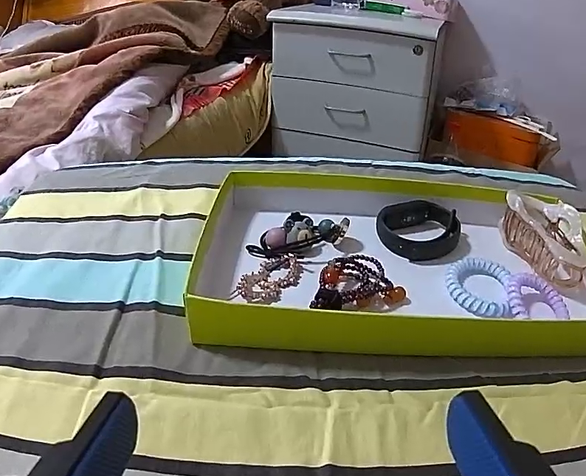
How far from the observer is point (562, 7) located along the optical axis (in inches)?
43.00

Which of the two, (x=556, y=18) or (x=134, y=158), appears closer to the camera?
(x=134, y=158)

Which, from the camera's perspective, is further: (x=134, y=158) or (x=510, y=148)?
(x=510, y=148)

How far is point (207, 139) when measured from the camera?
3.147 feet

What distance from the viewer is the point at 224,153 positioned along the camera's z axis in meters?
1.02

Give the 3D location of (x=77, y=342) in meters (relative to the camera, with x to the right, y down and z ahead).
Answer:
(-0.125, 0.059, 0.238)

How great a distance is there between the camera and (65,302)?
0.27 m

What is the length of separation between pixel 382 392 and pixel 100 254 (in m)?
0.22

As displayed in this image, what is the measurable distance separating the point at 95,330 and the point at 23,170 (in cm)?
41.9

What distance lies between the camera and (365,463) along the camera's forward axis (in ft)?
0.61

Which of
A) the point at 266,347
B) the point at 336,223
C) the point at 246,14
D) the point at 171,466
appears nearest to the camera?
the point at 171,466

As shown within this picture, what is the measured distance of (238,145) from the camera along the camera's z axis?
3.486ft

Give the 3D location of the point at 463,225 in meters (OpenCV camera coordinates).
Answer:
(0.140, -0.012, 0.356)

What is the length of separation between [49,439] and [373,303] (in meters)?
0.20

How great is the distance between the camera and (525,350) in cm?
23.3

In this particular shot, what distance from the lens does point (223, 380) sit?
0.22 metres

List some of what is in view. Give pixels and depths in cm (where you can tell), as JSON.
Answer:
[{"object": "blue coil hair tie", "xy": [478, 286]}, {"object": "purple coil hair tie", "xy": [537, 297]}, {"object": "black wristband", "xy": [419, 229]}, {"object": "white nightstand", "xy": [356, 91], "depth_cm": 103.6}, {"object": "lime-green tray", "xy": [408, 338], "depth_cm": 22.9}, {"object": "pink bead bracelet", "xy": [271, 279]}]

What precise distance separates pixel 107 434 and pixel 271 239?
22.3 cm
